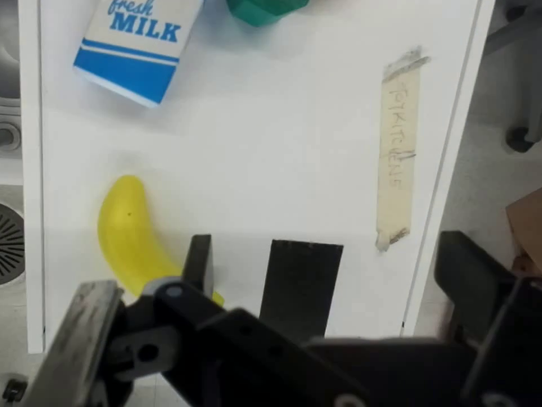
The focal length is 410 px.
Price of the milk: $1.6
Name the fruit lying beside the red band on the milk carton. The band on the milk carton is blue, not red, and the fruit lying on the same surface is a banana.
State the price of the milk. $1.6
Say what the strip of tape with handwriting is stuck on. The strip of tape is stuck on the white surface.
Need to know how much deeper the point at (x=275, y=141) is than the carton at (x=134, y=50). 78 millimeters
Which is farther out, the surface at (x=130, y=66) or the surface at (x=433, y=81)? the surface at (x=433, y=81)
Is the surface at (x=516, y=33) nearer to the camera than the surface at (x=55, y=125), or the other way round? the surface at (x=55, y=125)
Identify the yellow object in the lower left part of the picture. It is a banana, probably a toy one.
